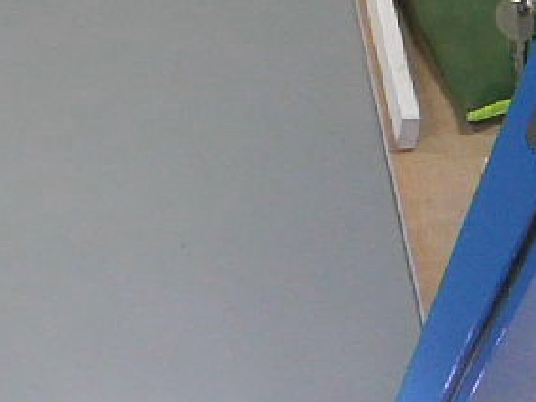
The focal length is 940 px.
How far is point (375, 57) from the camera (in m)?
1.790
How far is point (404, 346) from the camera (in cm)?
144.1
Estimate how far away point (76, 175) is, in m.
1.668
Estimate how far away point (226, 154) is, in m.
1.700
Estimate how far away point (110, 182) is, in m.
1.651
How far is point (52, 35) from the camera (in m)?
1.897
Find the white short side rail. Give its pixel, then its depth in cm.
(385, 21), 179.4 cm
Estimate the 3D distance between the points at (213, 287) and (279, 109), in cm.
40.8
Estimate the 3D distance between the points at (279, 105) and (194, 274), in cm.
40.3
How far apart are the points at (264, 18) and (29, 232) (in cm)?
68.2
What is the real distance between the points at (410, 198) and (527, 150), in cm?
108.8
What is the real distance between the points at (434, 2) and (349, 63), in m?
0.195
